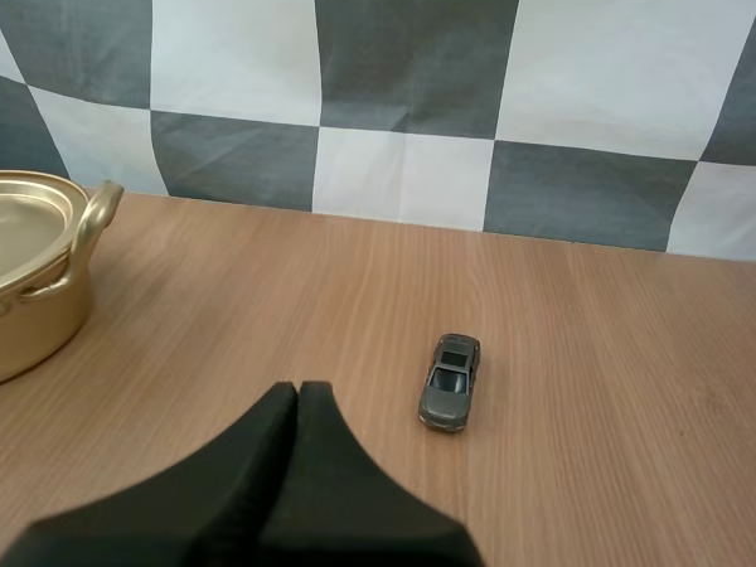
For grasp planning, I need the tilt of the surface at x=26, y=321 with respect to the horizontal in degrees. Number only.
77
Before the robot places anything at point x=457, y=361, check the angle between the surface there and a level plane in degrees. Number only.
3
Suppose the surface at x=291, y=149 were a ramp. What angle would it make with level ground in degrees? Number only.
66
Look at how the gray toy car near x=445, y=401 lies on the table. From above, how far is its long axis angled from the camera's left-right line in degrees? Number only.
72
